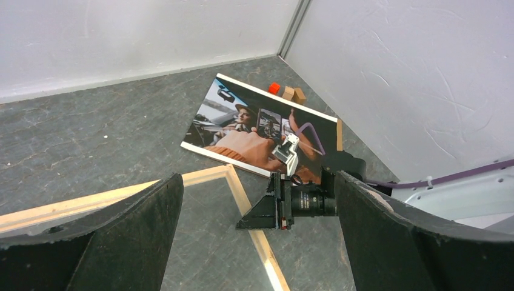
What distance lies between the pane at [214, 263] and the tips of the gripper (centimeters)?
38.0
